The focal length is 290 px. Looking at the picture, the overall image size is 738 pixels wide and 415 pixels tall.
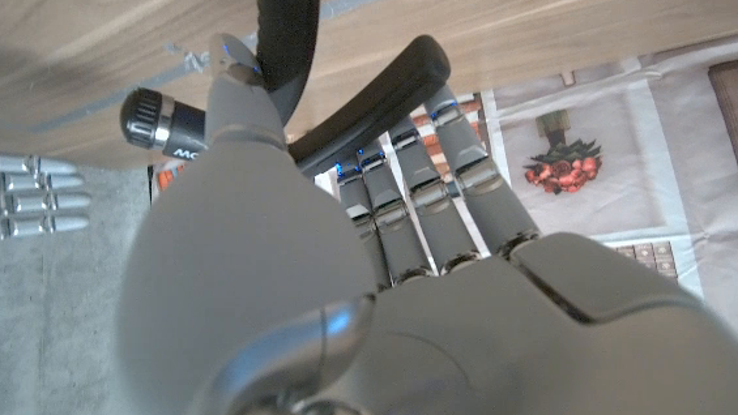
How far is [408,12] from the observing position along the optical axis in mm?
290

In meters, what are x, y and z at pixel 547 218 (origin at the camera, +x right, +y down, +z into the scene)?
(0.263, 0.015, 0.422)

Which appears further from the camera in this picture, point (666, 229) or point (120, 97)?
point (120, 97)

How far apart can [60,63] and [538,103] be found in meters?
0.619

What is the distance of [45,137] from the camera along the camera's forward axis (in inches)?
21.77

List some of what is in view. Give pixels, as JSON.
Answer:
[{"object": "knob", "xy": [160, 120]}]

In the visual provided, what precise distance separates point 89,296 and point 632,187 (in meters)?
1.167

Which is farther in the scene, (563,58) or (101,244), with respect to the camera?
(101,244)

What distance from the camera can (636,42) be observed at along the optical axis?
364 mm

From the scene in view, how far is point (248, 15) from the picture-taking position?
11.09 inches

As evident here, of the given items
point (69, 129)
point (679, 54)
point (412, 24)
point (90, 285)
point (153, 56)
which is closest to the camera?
point (412, 24)

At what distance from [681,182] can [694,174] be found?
15 mm

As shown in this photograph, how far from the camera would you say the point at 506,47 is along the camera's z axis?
1.176ft

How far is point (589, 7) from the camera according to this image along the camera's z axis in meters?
0.297

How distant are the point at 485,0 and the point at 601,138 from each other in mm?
264

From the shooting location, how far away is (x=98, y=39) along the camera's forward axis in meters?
0.303

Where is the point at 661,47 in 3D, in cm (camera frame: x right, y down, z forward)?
(39.2, -19.7, 38.0)

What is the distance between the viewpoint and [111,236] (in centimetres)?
81.6
